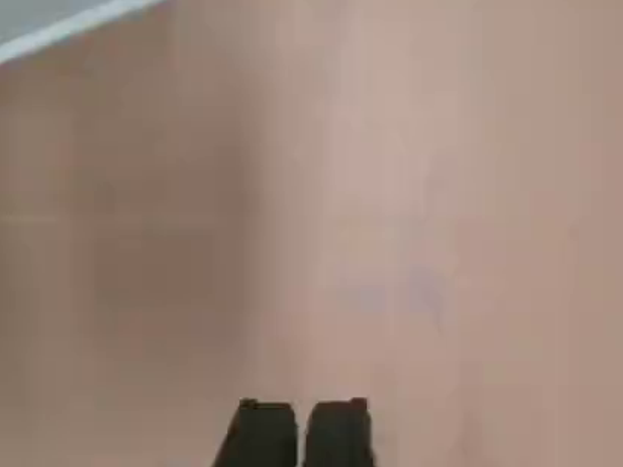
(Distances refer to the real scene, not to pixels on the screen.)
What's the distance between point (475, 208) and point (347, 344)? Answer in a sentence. That's roughly 146 mm.
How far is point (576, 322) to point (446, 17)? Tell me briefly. roughly 260 mm
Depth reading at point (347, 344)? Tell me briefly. Looks like 464 mm.
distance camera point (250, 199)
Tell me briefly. Estimated at 446 mm.
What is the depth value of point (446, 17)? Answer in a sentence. I'd estimate 425 mm.
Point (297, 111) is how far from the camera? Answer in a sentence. I'd say 436 mm.
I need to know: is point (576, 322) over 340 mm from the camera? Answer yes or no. Yes.
